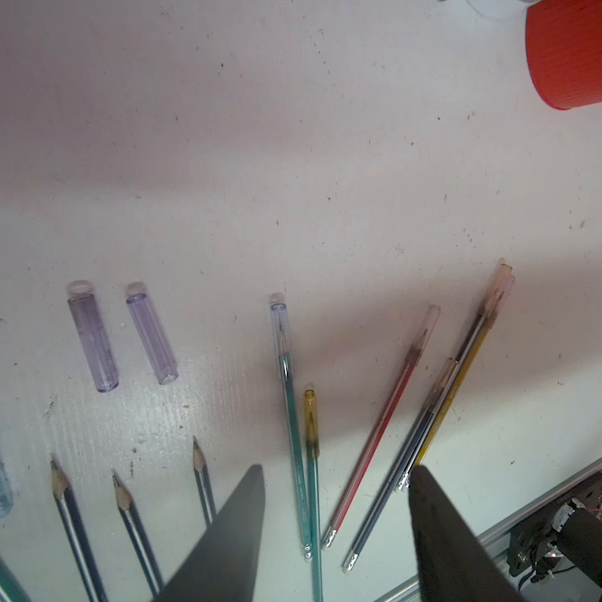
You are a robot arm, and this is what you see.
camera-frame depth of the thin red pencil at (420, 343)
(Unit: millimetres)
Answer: 266
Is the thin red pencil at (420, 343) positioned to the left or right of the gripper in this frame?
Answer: right
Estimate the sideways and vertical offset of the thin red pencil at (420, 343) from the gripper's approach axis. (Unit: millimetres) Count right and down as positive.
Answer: 66, 63
